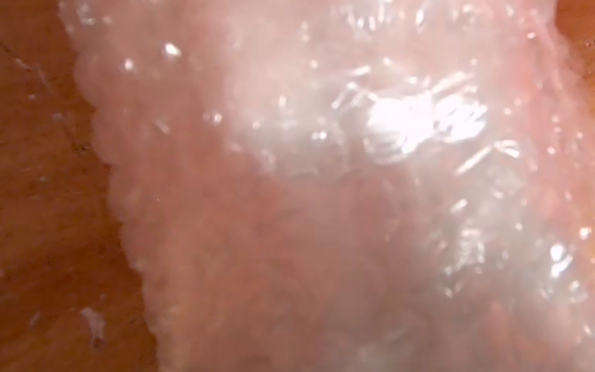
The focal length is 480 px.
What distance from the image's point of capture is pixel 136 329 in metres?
0.130

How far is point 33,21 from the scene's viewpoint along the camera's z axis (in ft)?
0.383

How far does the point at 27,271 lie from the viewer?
4.70 inches

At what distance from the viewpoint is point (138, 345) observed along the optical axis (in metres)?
0.131

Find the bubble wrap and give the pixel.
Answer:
[414,121]

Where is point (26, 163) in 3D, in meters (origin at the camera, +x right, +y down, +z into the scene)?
(-0.057, -0.005, 0.118)

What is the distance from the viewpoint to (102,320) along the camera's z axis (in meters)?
0.127

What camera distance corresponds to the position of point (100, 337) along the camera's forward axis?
12.7 cm

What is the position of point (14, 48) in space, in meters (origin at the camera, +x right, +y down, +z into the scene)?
(-0.059, -0.028, 0.116)

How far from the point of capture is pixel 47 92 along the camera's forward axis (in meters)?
0.119

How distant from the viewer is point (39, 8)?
0.117 meters
